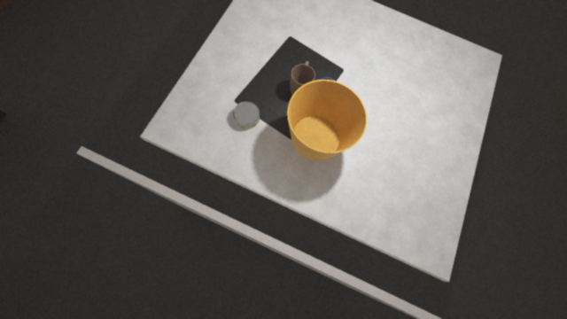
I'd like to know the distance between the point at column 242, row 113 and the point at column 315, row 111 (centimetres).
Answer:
24.1
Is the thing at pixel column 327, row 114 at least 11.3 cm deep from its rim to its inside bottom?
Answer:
Yes.
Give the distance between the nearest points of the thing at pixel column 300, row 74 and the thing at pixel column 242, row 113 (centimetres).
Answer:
13.0
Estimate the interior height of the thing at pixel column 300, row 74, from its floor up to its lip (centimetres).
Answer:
9.2
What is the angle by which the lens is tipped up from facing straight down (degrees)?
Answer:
18
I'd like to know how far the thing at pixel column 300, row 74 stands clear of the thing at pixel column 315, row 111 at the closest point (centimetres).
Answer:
4.6
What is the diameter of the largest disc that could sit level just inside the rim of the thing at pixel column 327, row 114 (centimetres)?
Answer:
21.4
